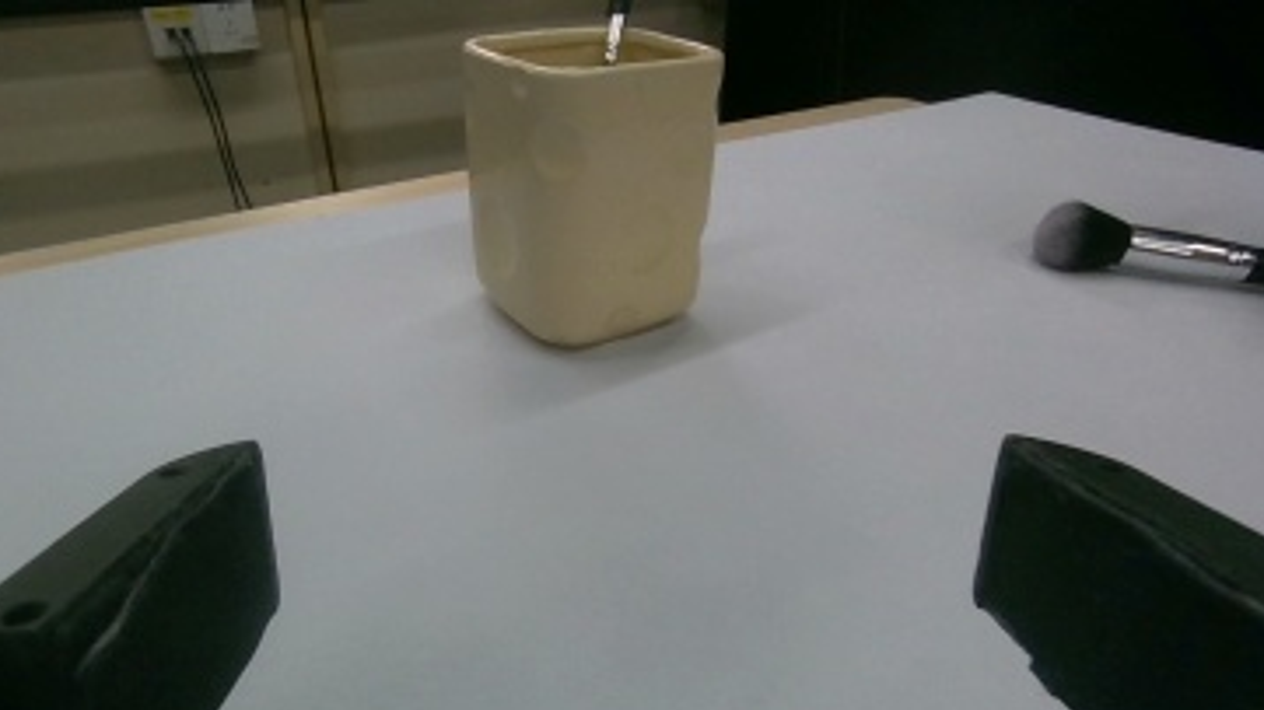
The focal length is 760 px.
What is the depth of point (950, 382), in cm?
29.5
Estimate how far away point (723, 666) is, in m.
0.19
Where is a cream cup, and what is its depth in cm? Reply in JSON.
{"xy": [596, 180], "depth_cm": 26.9}
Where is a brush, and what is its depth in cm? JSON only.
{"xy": [1139, 246], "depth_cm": 37.7}
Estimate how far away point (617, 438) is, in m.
0.27
